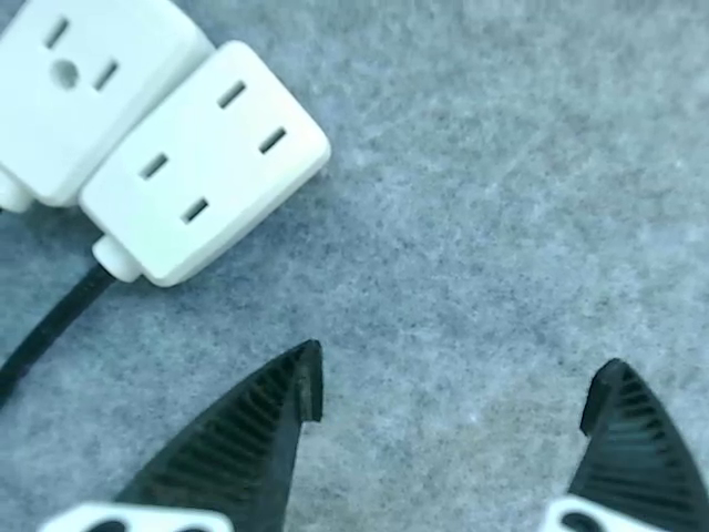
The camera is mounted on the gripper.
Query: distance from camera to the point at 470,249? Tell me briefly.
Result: From the viewpoint of this photo, the point at 470,249 is 121 millimeters away.
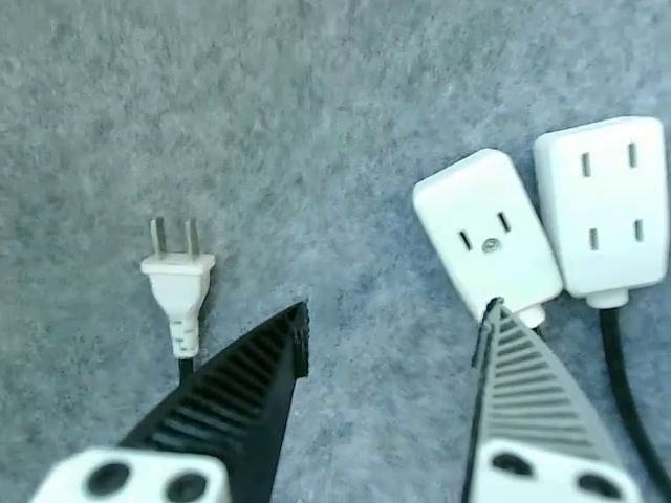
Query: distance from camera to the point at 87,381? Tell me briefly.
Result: From the viewpoint of this photo, the point at 87,381 is 188 millimeters away.
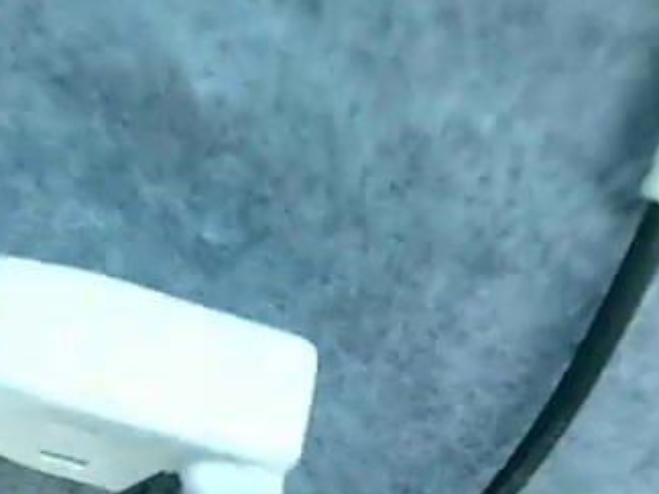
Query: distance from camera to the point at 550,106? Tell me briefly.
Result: From the viewpoint of this photo, the point at 550,106 is 138 millimeters away.
